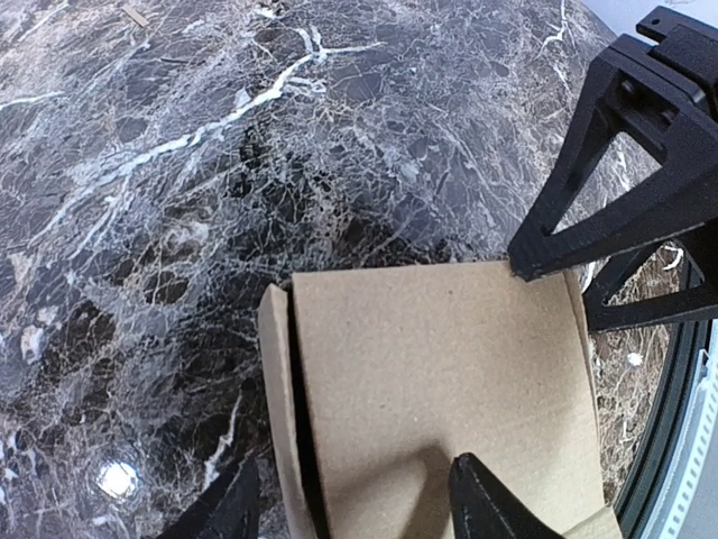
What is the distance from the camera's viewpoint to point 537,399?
109mm

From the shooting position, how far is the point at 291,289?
0.102m

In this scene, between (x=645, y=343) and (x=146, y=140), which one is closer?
(x=146, y=140)

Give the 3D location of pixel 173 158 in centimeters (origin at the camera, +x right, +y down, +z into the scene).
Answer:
(-8.3, -5.3, 16.4)

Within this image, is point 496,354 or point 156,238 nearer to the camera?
point 496,354

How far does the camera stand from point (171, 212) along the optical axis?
15.8 centimetres

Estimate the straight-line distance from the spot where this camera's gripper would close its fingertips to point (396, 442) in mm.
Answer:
13

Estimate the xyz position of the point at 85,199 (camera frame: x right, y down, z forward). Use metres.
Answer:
(-0.122, -0.033, 0.147)

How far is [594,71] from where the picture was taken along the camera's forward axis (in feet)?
0.314

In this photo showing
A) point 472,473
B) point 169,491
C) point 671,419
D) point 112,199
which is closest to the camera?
point 472,473

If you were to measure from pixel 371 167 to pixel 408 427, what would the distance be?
0.437ft

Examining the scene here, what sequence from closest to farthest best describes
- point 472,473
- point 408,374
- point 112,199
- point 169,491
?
1. point 472,473
2. point 408,374
3. point 169,491
4. point 112,199

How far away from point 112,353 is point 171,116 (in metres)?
0.116

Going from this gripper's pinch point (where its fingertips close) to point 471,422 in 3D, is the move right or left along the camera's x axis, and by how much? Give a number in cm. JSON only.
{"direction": "right", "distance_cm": 3.2}

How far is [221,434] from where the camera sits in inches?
5.58

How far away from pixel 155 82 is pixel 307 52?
89mm

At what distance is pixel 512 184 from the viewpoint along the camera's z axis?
21.5 centimetres

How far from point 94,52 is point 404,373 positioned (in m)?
0.233

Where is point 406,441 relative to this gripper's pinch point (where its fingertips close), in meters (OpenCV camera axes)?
(0.013, -0.009, 0.002)

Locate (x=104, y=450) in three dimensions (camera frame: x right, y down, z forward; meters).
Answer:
(-0.102, 0.074, 0.126)

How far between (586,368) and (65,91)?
0.278 meters

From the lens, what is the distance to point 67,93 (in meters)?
0.155

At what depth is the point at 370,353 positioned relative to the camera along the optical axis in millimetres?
99

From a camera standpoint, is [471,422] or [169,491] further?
[169,491]

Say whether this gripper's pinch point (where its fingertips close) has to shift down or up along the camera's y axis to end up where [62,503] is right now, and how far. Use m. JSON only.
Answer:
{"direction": "down", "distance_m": 0.046}

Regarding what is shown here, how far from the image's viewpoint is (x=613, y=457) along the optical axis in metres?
0.191
